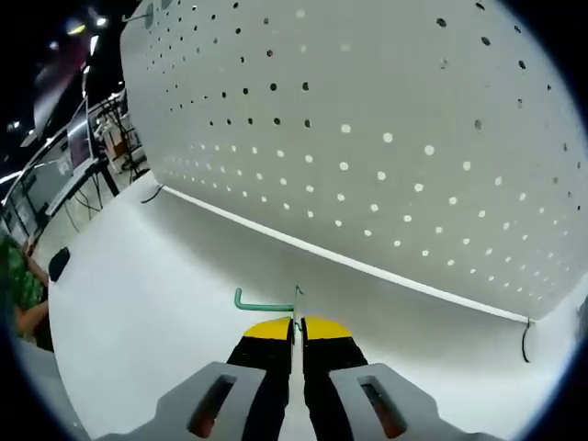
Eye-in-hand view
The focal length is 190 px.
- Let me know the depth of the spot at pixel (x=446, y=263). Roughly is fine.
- 12 centimeters
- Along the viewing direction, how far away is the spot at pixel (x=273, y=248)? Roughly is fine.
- 21 centimeters
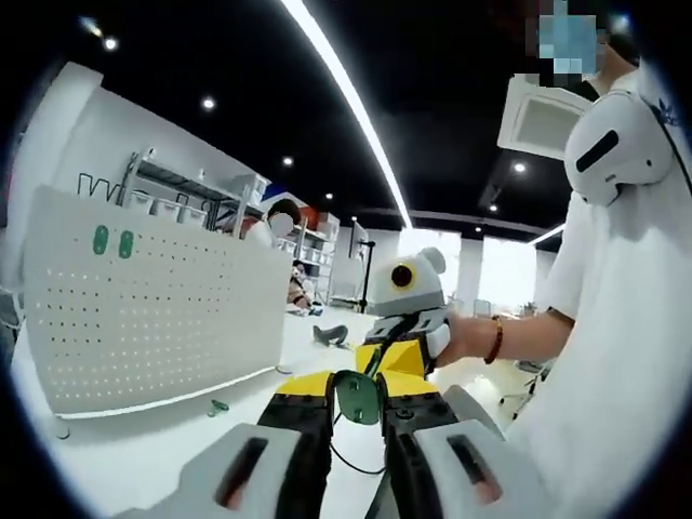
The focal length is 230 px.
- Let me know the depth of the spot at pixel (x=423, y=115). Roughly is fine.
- 217 centimeters
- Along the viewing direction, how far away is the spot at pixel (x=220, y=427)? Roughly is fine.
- 30 centimeters
